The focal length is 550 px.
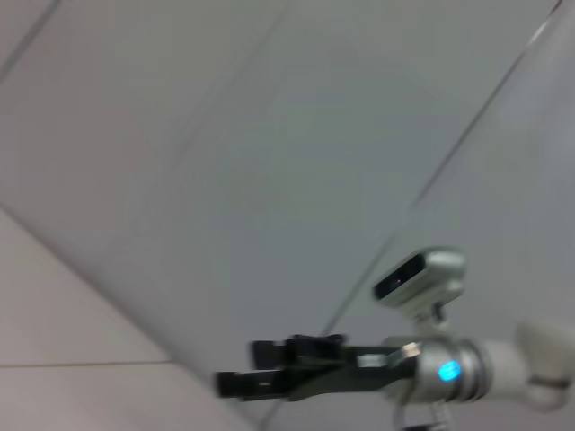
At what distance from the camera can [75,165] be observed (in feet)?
3.177

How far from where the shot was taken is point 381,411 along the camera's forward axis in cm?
78.8

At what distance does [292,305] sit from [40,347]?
14.60 inches

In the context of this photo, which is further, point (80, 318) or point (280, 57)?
point (280, 57)

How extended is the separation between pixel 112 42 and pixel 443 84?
1.912 feet

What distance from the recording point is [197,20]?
0.968 m

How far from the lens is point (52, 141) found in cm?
98.5

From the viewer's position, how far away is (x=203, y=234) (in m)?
0.897

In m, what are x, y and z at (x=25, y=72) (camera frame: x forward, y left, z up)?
(1.017, 0.471, 0.270)

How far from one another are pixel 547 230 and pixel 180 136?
23.34 inches

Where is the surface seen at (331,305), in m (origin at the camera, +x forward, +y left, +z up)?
(0.830, -0.076, -0.132)

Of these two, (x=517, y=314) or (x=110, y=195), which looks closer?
(x=517, y=314)

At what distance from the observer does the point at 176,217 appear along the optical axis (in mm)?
913

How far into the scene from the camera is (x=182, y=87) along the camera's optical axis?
0.953m

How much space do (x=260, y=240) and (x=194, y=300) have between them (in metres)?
0.145

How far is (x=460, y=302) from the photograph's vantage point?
0.790m

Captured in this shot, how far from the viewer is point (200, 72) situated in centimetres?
95.0

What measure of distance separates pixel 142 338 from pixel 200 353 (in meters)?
0.093

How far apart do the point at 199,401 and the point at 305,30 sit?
0.611 meters

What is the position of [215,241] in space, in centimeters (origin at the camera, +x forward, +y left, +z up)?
(89.1, 10.8, -3.8)
